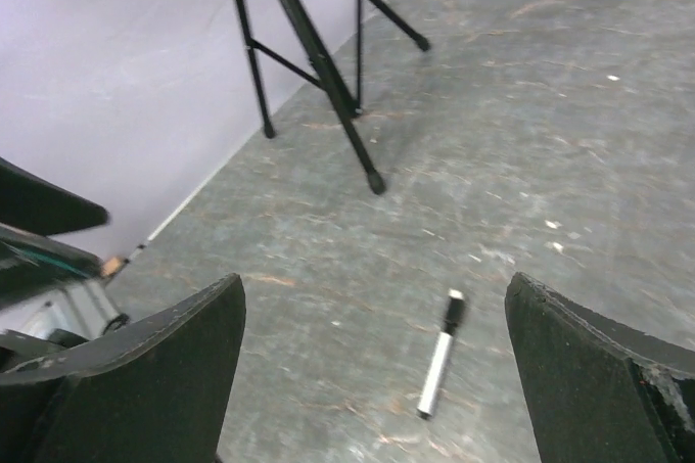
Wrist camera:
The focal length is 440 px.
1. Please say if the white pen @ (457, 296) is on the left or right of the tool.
Right
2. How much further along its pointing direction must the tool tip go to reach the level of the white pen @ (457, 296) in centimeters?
12.0 centimeters
